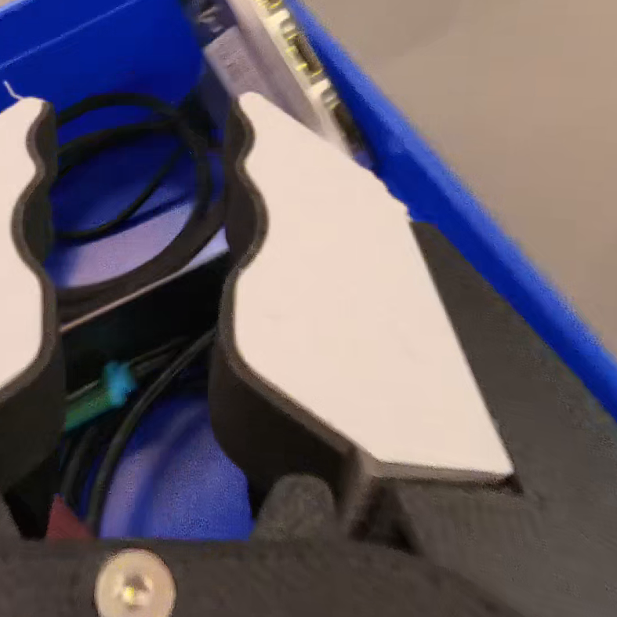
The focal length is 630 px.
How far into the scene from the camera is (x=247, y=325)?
79 millimetres

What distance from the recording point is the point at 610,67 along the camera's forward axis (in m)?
0.325

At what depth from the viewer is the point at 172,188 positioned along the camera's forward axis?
12.23 inches

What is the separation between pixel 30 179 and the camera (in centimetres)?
9.0

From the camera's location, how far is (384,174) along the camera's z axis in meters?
0.219

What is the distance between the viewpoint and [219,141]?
0.932ft

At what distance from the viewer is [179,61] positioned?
0.999ft

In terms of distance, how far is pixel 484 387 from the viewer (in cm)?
8.0
